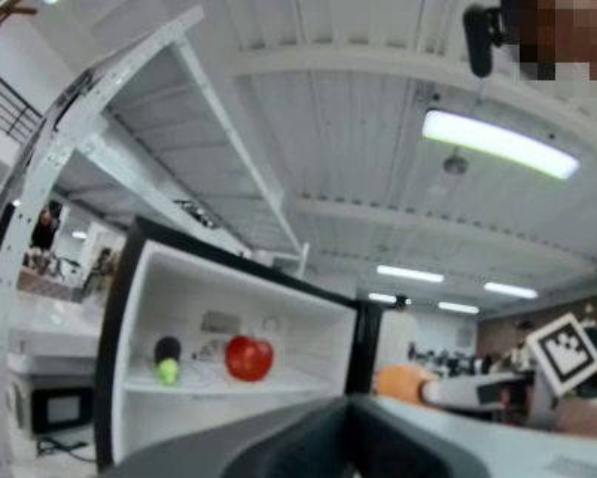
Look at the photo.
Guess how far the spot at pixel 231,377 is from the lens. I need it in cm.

Around 31.8 cm

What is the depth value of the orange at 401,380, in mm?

Around 201 mm

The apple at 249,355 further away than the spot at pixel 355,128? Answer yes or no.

No

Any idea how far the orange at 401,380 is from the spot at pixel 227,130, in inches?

Around 39.8 in

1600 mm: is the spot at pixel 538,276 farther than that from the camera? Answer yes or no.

Yes

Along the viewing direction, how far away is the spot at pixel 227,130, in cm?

Around 90.7 cm

